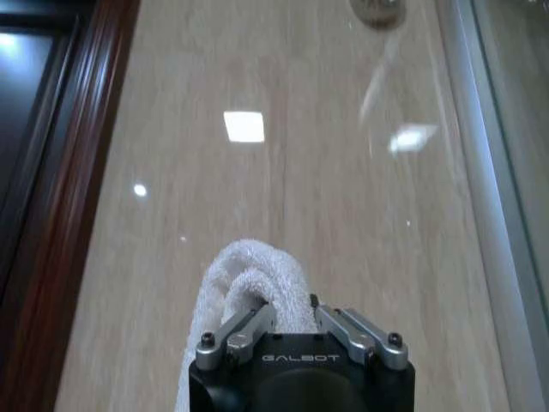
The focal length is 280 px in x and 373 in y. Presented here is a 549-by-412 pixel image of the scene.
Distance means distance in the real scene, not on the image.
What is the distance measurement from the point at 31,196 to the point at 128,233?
0.824 feet

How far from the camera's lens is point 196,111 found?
15.66 inches

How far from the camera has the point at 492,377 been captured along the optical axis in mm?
310

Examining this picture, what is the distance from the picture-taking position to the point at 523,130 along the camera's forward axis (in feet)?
1.180

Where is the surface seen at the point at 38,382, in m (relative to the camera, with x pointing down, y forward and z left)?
(0.135, 0.288, 0.249)

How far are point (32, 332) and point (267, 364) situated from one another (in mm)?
322

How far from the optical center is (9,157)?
489 mm

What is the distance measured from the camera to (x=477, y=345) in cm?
32.0

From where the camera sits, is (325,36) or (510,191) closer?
(510,191)

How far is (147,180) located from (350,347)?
0.327m

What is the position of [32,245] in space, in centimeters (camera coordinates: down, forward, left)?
(4.2, 43.1, 38.2)

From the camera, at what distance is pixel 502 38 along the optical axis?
0.393m

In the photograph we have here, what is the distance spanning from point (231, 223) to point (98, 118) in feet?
0.681

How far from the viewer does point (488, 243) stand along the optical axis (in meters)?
0.354

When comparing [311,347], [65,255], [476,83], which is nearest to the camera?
[311,347]

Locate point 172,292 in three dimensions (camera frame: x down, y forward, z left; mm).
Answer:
(75, 335, 126)

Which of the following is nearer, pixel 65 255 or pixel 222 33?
pixel 65 255

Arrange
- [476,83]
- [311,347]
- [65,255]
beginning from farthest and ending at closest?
[476,83]
[65,255]
[311,347]

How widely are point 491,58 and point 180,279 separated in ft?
1.575

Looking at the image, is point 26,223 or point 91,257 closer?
point 91,257

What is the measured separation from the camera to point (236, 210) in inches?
14.31

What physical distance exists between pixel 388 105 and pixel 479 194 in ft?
0.496

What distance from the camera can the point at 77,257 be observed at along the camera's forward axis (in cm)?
32.4
